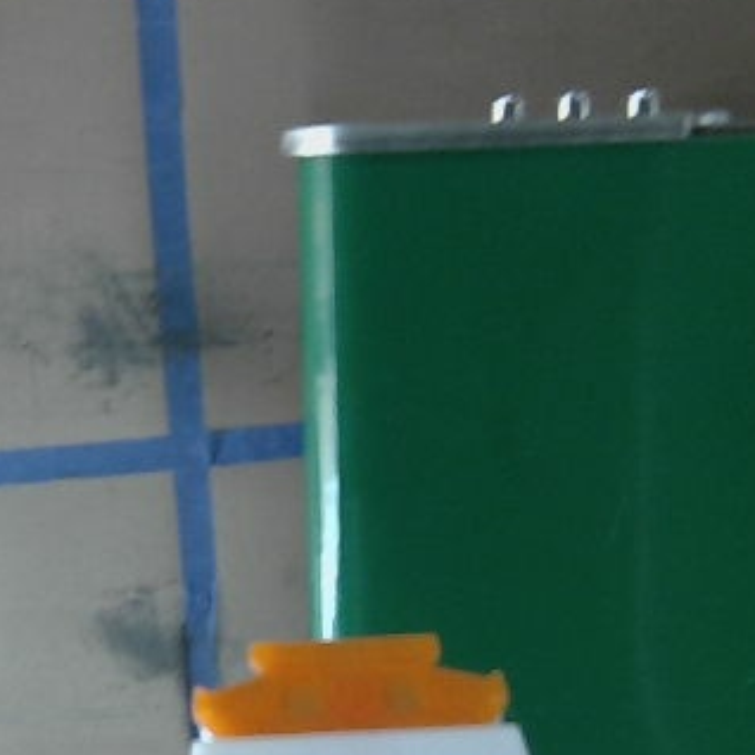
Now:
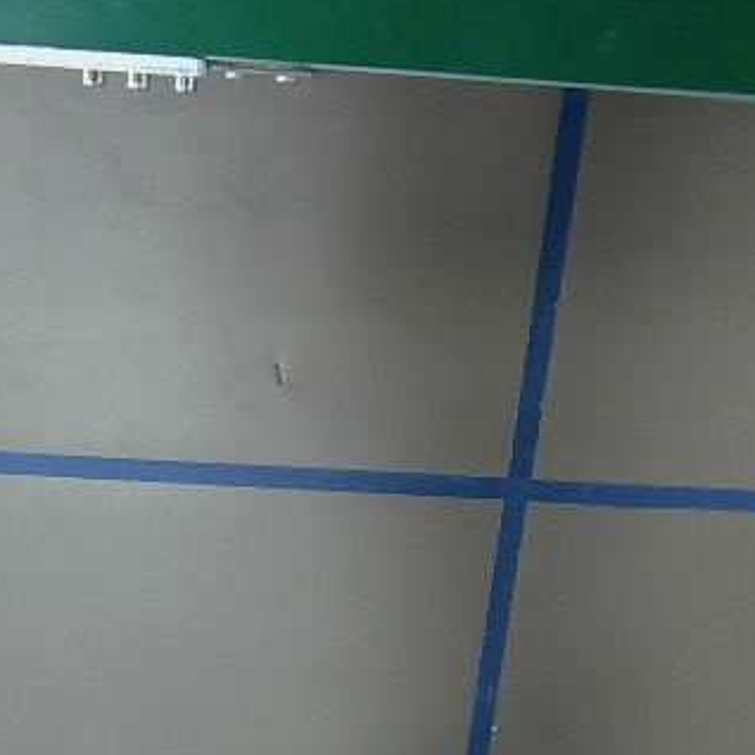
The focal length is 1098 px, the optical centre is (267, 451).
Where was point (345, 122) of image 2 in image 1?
hidden
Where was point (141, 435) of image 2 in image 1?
out of view
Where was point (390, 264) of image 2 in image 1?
out of view
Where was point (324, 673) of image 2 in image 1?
out of view
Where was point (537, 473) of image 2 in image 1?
out of view
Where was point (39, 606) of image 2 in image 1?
out of view
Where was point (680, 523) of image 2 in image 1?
out of view
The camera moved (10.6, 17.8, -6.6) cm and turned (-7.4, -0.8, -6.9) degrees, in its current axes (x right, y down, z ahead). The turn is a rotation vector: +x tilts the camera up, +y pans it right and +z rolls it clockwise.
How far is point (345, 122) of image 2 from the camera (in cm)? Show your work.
In image 1: hidden, so can't triangulate
Estimated depth ~ 40.8 cm
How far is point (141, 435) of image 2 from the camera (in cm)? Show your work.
In image 1: out of view, so can't triangulate
Estimated depth ~ 45.0 cm
